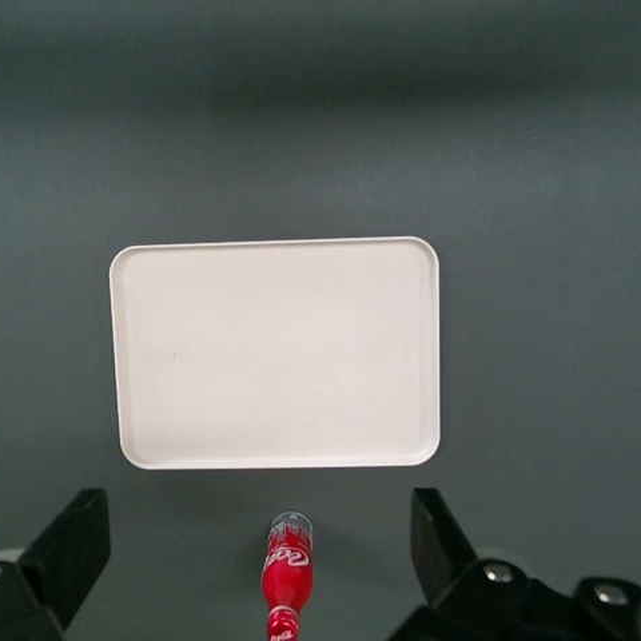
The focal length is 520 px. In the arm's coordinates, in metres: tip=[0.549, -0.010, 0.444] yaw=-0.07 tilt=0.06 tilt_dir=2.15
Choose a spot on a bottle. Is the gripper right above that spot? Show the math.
Bottle: at (287, 568)
Going straight down, the gripper lands at: (295, 337)
Error right in the image ≈ -0.008 m
Error up in the image ≈ -0.221 m
Image right, in the arm's axes = (cos(yaw), sin(yaw)) = (cos(-0.07), sin(-0.07)) = (0.998, -0.070)
Image up, in the arm's axes = (-sin(yaw), cos(yaw)) = (0.070, 0.998)
Move = error right × image right + error up × image up = -0.008 × (0.998, -0.070) + (-0.221) × (0.070, 0.998) = (-0.023, -0.220) m
Goal = tip + move = (0.549, -0.010) + (-0.023, -0.220) = (0.526, -0.230) m
Distance to move = √((-0.023)² + (-0.220)²) = 0.221 m
Lined up (within 0.02 m)? 0.221 ≥ 0.02, so no
